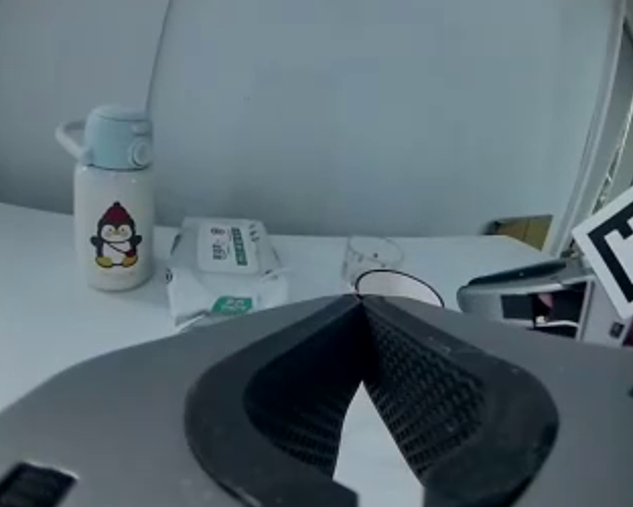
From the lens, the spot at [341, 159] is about 618 mm away.
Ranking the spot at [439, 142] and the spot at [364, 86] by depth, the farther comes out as the spot at [439, 142].
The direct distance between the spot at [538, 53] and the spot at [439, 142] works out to 560 mm.
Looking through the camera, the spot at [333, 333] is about 96 mm away.
